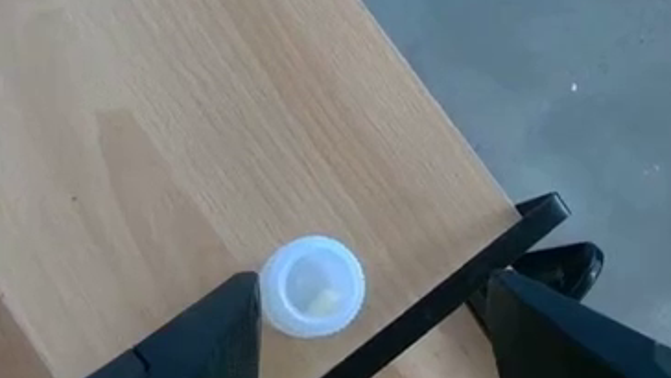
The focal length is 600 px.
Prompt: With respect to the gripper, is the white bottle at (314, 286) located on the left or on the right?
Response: left

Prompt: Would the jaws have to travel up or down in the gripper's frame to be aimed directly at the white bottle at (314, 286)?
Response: down

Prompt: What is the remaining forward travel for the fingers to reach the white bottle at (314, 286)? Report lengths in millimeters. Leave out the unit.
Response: 65

